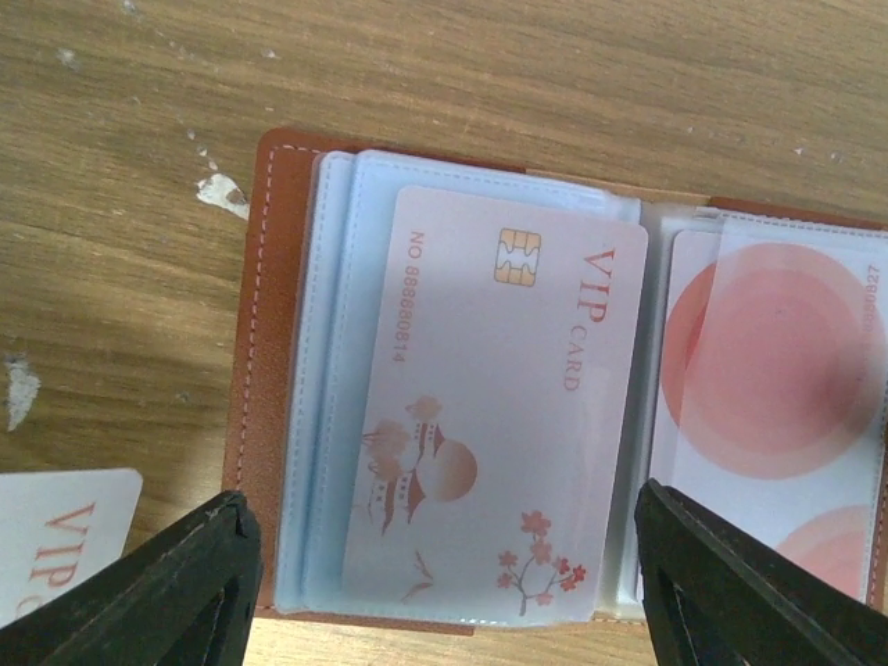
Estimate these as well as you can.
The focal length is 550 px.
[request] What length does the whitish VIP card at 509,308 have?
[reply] close to 3.3 inches
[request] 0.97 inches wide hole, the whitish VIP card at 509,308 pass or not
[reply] no
